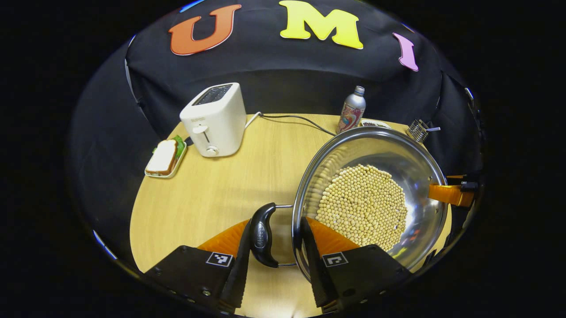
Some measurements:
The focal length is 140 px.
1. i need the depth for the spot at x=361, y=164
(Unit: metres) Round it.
0.22m
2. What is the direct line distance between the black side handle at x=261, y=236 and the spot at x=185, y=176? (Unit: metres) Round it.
0.34m
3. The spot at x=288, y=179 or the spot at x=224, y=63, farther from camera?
the spot at x=224, y=63
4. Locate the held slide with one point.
I'd need a view that shows the held slide, and this one doesn't.
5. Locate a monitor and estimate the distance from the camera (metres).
I'd need a view that shows the monitor, and this one doesn't.
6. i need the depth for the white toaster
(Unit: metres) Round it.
0.28m
